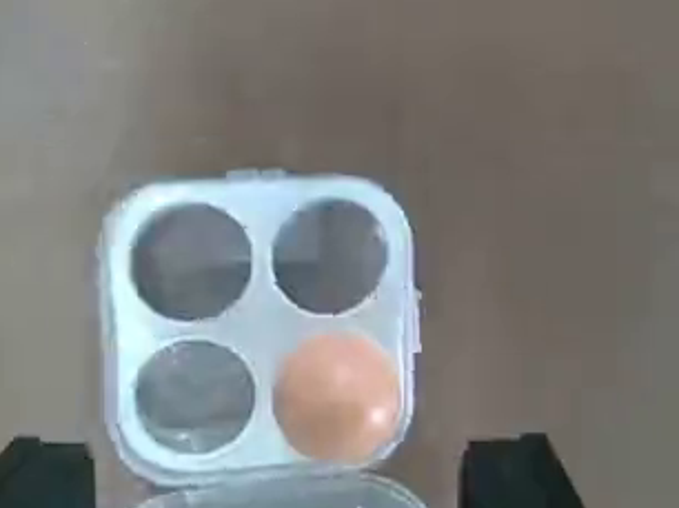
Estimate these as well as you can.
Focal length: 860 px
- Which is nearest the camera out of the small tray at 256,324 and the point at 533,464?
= point at 533,464
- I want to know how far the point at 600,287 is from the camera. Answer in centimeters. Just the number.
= 33.9
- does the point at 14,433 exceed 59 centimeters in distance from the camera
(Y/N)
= N.
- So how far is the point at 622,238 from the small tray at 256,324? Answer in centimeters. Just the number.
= 15.1
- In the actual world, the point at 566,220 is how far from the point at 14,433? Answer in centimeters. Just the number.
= 21.7
